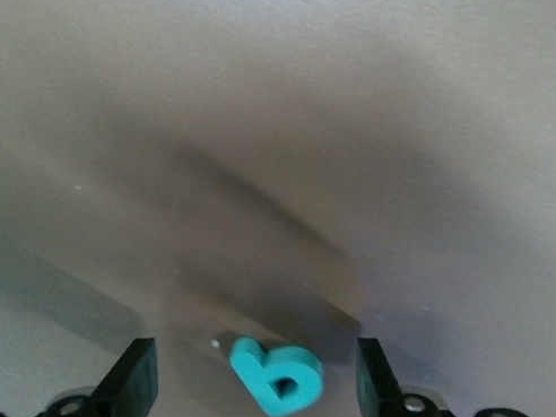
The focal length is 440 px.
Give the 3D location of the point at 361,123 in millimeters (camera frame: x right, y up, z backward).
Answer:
(25, 25, -128)

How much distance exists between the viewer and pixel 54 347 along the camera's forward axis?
164 millimetres

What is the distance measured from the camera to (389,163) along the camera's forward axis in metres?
0.132

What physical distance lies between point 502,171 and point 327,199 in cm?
5.4

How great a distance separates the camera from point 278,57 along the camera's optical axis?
0.402 feet

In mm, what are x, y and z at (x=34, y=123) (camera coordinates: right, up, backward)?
(-74, 26, -133)

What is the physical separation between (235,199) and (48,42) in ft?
0.232

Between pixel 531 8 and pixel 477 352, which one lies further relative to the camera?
pixel 477 352

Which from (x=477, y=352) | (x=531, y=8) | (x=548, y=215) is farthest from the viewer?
(x=477, y=352)

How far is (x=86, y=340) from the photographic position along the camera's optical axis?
163 millimetres

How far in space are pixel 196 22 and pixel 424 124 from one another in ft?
0.236

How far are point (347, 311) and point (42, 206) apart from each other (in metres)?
0.108

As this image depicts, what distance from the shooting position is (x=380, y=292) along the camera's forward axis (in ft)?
0.489

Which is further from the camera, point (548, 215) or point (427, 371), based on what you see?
point (427, 371)

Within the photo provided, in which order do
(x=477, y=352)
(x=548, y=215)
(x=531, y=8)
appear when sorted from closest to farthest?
(x=531, y=8) < (x=548, y=215) < (x=477, y=352)

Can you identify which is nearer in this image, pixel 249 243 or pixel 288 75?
pixel 288 75

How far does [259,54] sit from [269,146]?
0.088 ft

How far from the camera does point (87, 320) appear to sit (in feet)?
0.522

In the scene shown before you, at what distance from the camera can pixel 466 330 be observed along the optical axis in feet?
0.504

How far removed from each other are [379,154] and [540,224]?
0.058 meters

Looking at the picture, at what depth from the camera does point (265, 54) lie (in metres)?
0.122

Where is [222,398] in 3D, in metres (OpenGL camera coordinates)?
(-0.021, -0.072, -0.170)

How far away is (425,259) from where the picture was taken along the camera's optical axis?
0.472 ft
